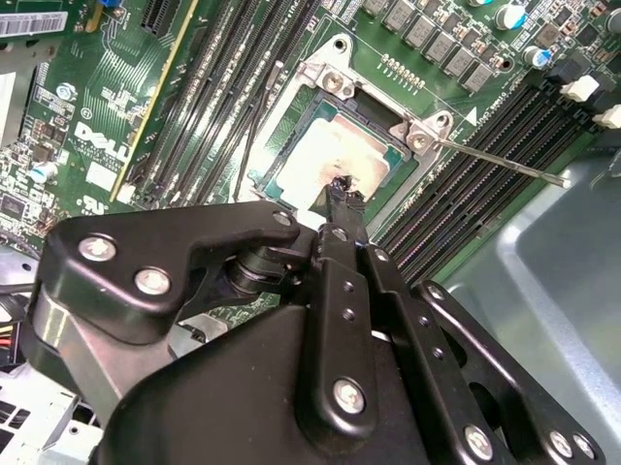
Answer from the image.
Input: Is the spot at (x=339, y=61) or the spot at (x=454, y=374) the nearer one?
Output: The spot at (x=454, y=374)
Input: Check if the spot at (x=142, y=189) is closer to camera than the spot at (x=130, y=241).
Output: No
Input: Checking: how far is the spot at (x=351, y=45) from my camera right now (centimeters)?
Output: 15.7 centimeters
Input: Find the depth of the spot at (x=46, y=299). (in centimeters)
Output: 6.7 centimeters
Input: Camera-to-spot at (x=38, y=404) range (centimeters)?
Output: 22.6 centimeters
